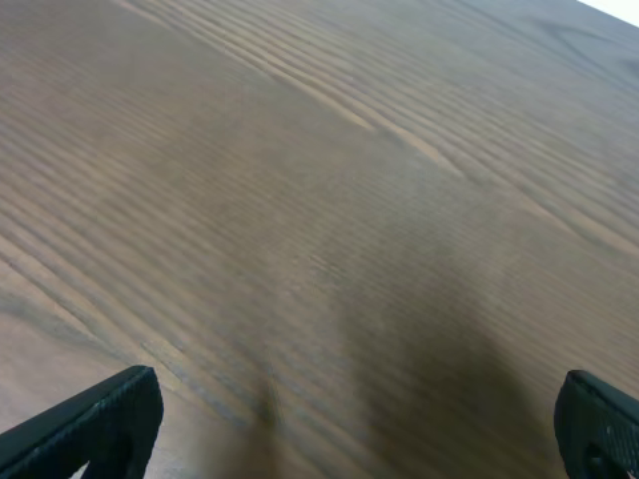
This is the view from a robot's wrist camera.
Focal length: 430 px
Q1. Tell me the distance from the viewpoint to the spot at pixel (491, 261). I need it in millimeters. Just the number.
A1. 222

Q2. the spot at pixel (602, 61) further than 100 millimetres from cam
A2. Yes

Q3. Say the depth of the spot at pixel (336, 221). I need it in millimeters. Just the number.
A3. 223

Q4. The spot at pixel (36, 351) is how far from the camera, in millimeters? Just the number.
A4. 169

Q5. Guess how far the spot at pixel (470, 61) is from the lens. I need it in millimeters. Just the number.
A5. 334

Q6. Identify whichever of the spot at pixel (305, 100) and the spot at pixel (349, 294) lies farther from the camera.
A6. spot at pixel (305, 100)

